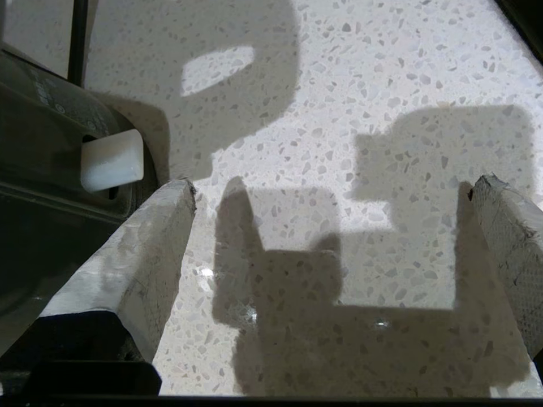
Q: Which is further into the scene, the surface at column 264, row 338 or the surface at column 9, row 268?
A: The surface at column 264, row 338
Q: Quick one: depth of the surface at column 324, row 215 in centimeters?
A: ~15 centimeters
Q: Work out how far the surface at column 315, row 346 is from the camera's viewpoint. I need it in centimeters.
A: ~14 centimeters
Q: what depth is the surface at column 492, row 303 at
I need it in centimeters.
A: ~12 centimeters
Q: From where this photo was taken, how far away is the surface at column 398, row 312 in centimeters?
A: ~13 centimeters
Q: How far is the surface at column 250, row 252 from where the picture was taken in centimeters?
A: ~15 centimeters
